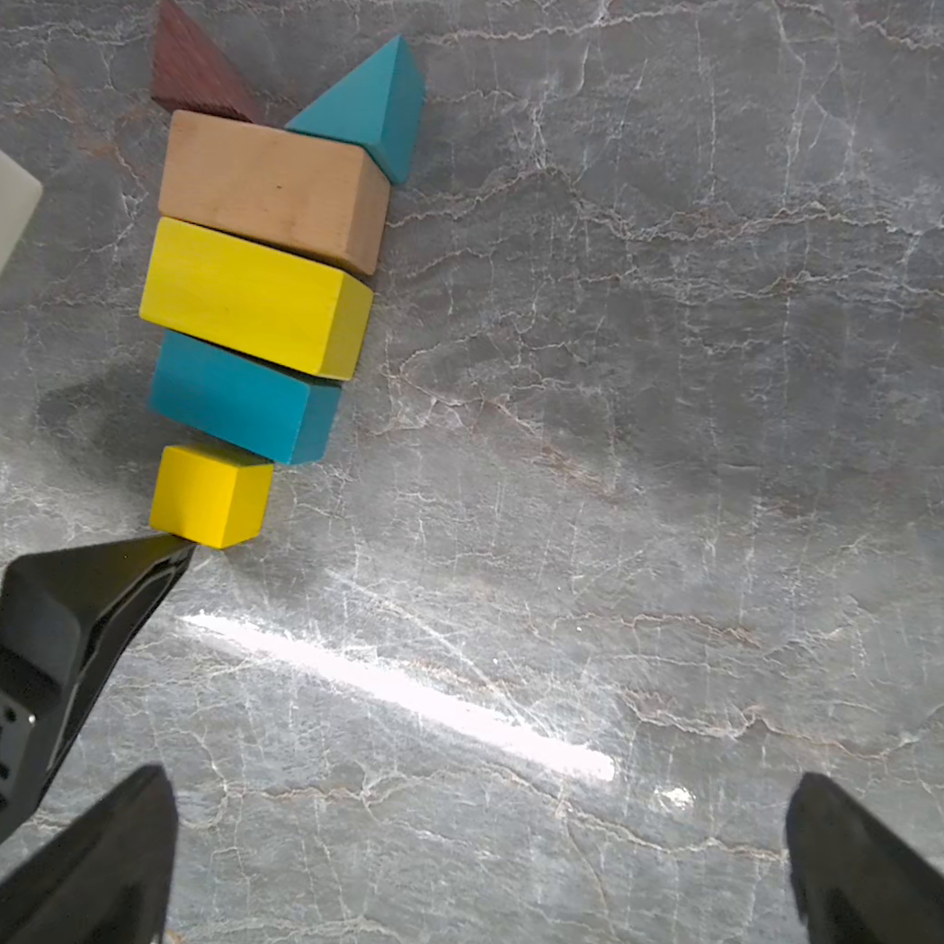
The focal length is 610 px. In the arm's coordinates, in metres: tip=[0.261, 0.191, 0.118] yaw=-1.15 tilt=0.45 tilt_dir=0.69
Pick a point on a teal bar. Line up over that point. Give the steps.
Teal bar: at (244, 396)
Going straight down, the gripper lands at: (520, 615)
Gap right in the picture ≈ -0.083 m
Gap up in the picture ≈ 0.068 m
Picture right, in the arm's axes = (cos(yaw), sin(yaw)) = (cos(-1.15), sin(-1.15)) = (0.408, -0.913)
Picture up, in the arm's axes = (-sin(yaw), cos(yaw)) = (0.913, 0.408)
Move = gap right × picture right + gap up × picture up = -0.083 × (0.408, -0.913) + 0.068 × (0.913, 0.408) = (0.028, 0.104) m
Goal = tip + move = (0.261, 0.191) + (0.028, 0.104) = (0.289, 0.295) m
Length of the move = √(0.028² + 0.104²) = 0.108 m
Lined up already (within 0.02 m)? 0.108 ≥ 0.02, so no
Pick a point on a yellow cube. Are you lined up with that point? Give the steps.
Yellow cube: at (210, 496)
Going straight down, the gripper lands at: (520, 615)
Gap right in the picture ≈ -0.094 m
Gap up in the picture ≈ 0.039 m
Picture right, in the arm's axes = (cos(yaw), sin(yaw)) = (cos(-1.15), sin(-1.15)) = (0.408, -0.913)
Picture up, in the arm's axes = (-sin(yaw), cos(yaw)) = (0.913, 0.408)
Move = gap right × picture right + gap up × picture up = -0.094 × (0.408, -0.913) + 0.039 × (0.913, 0.408) = (-0.003, 0.102) m
Goal = tip + move = (0.261, 0.191) + (-0.003, 0.102) = (0.258, 0.293) m
Length of the move = √((-0.003)² + 0.102²) = 0.102 m
Lined up (within 0.02 m)? 0.102 ≥ 0.02, so no
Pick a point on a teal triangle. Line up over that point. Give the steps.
Teal triangle: at (371, 108)
Going straight down, the gripper lands at: (520, 615)
Gap right in the picture ≈ -0.041 m
Gap up in the picture ≈ 0.143 m
Picture right, in the arm's axes = (cos(yaw), sin(yaw)) = (cos(-1.15), sin(-1.15)) = (0.408, -0.913)
Picture up, in the arm's axes = (-sin(yaw), cos(yaw)) = (0.913, 0.408)
Move = gap right × picture right + gap up × picture up = -0.041 × (0.408, -0.913) + 0.143 × (0.913, 0.408) = (0.114, 0.096) m
Goal = tip + move = (0.261, 0.191) + (0.114, 0.096) = (0.375, 0.287) m
Length of the move = √(0.114² + 0.096²) = 0.149 m
Lined up already (within 0.02 m)? 0.149 ≥ 0.02, so no
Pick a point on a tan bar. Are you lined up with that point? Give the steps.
Tan bar: at (274, 186)
Going straight down, the gripper lands at: (520, 615)
Gap right in the picture ≈ -0.072 m
Gap up in the picture ≈ 0.124 m
Picture right, in the arm's axes = (cos(yaw), sin(yaw)) = (cos(-1.15), sin(-1.15)) = (0.408, -0.913)
Picture up, in the arm's axes = (-sin(yaw), cos(yaw)) = (0.913, 0.408)
Move = gap right × picture right + gap up × picture up = -0.072 × (0.408, -0.913) + 0.124 × (0.913, 0.408) = (0.084, 0.116) m
Goal = tip + move = (0.261, 0.191) + (0.084, 0.116) = (0.345, 0.307) m
Length of the move = √(0.084² + 0.116²) = 0.143 m
Lined up (within 0.02 m)? 0.143 ≥ 0.02, so no
